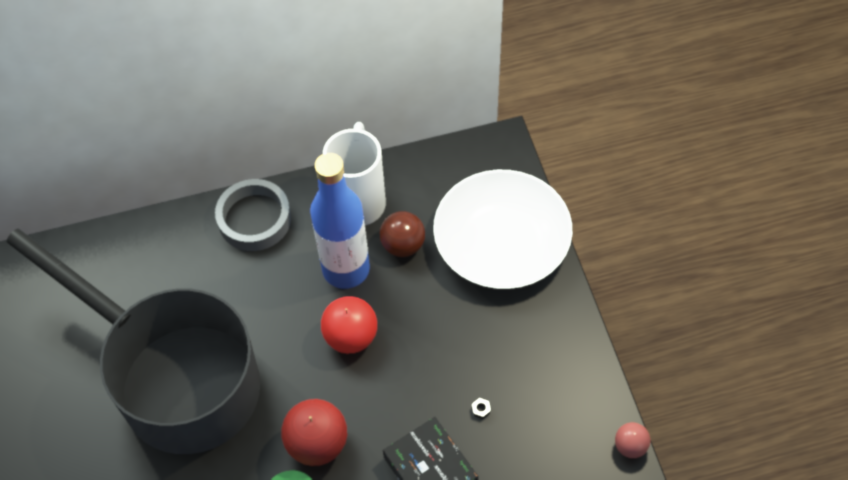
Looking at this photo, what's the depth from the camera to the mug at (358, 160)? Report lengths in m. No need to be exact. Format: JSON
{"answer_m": 1.5}
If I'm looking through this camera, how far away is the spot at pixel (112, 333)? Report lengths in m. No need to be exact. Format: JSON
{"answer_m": 1.4}
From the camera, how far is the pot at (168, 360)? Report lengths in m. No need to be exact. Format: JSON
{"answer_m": 1.5}
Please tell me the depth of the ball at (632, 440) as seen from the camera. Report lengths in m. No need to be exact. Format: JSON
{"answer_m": 1.4}
